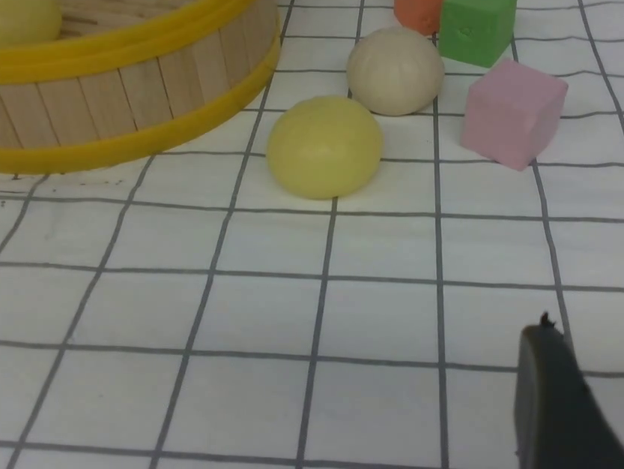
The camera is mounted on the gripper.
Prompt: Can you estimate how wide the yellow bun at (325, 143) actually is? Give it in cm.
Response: 5.6 cm.

